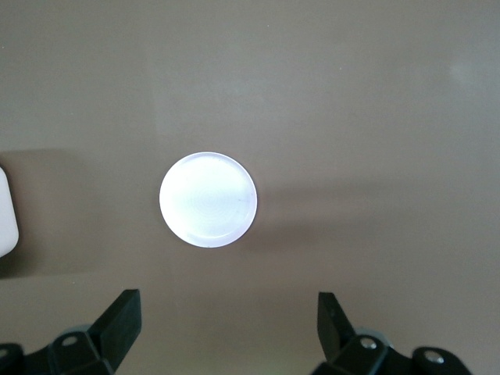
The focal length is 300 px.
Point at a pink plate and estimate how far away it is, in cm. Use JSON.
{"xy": [208, 200], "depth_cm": 58.5}
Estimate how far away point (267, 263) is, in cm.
60.7
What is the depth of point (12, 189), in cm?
59.8
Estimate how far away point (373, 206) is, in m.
0.58
